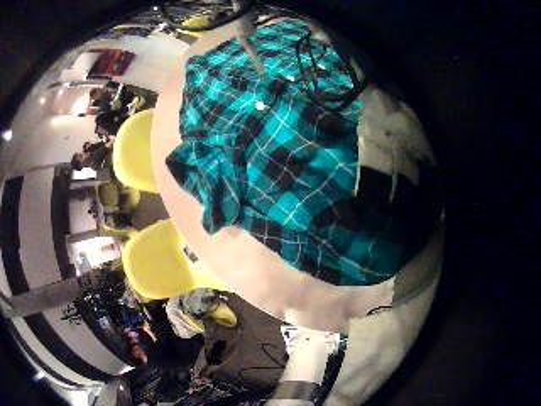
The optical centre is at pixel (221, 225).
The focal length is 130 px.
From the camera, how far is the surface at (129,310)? 1086 millimetres, roughly.
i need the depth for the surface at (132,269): Somewhere near 599 millimetres.
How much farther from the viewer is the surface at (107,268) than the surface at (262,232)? by 2237 millimetres
